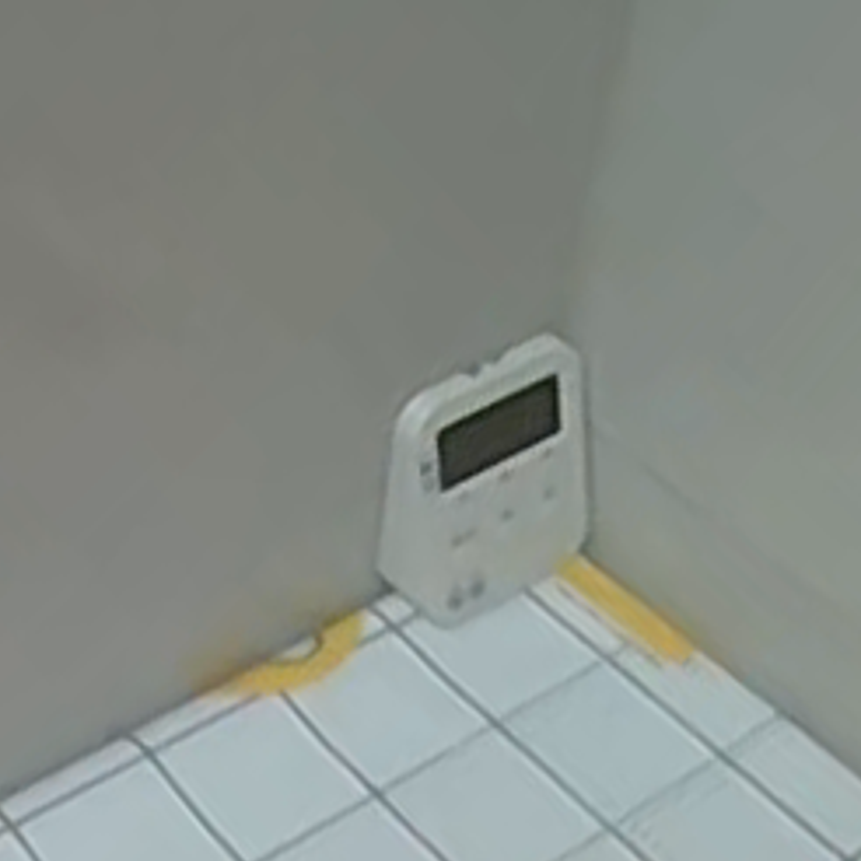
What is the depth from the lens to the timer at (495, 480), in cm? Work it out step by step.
Edge pixels: (484, 364), (482, 613)
Actual span across the view ≈ 7.9 cm
Apparent span = √((484 − 482)² + (613 − 364)²) = 249 px
Focal length ≈ 2060 px
Distance from the camera = focal length × actual span / apparent span = 2060 × 7.9 / 249 = 65.4 cm
